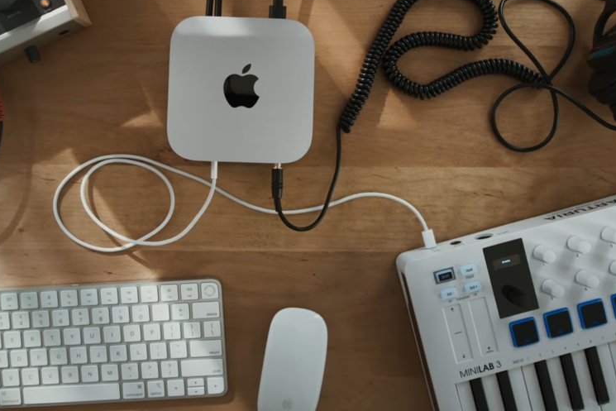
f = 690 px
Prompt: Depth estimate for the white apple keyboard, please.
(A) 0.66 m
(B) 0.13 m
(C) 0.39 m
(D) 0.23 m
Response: A

